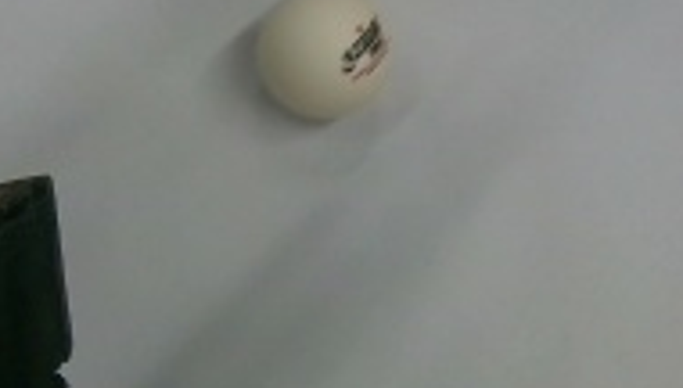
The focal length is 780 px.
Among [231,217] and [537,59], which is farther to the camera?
[537,59]

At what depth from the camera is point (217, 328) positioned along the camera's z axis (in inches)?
9.05

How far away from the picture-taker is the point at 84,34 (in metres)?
0.25

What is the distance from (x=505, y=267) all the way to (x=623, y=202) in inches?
1.82

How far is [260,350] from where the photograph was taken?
0.23m

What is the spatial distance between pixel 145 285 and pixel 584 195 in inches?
5.48

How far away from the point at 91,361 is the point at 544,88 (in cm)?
16.5

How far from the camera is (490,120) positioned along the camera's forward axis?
254 millimetres

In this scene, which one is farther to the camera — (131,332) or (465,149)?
(465,149)

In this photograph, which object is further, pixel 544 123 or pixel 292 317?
pixel 544 123

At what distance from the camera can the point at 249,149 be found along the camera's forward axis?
245mm

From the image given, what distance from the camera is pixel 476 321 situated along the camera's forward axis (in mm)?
236

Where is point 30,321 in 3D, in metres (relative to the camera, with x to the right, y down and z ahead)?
(-0.032, 0.013, 0.083)

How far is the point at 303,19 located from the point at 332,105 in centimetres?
2.6

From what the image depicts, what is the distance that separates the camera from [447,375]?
9.11 inches

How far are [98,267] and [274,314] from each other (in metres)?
0.05

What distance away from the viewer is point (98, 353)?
0.23m

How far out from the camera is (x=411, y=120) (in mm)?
251

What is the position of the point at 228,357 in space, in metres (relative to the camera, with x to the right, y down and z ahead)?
(-0.032, 0.047, 0.228)

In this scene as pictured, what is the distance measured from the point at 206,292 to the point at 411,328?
0.202 feet

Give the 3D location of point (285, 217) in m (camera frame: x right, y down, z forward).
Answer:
(-0.017, 0.007, 0.240)
